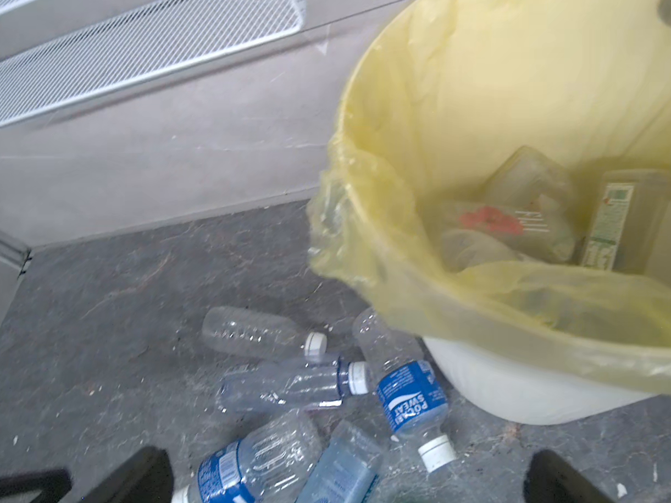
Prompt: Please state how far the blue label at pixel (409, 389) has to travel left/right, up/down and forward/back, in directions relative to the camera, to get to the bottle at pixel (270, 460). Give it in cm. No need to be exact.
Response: 15 cm left / 10 cm down / 7 cm forward

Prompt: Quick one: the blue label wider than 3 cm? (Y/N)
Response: Y

